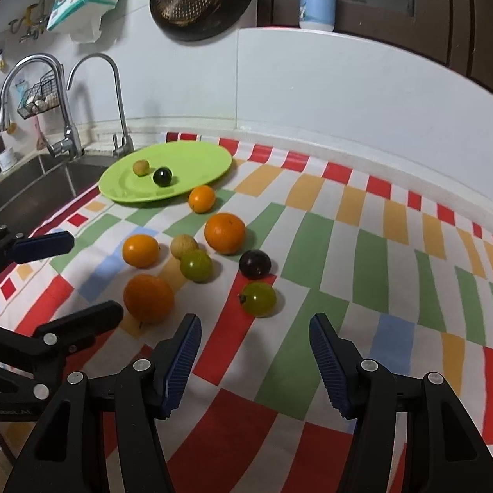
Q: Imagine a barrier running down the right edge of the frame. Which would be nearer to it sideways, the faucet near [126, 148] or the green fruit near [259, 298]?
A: the green fruit
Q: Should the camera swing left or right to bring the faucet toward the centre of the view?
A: left
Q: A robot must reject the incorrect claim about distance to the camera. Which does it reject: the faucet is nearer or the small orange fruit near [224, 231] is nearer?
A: the faucet is nearer
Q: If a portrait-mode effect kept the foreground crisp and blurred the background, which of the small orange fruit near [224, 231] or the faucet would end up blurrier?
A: the faucet
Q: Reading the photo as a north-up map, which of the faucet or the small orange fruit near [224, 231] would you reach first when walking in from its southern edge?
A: the small orange fruit
